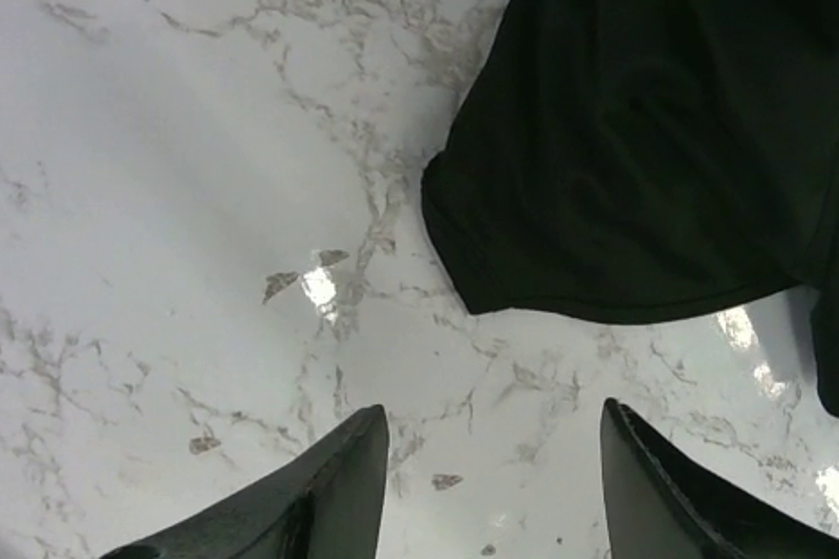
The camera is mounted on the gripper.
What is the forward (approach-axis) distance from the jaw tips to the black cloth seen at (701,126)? 3.4 inches
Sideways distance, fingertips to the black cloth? right: 2.3 inches
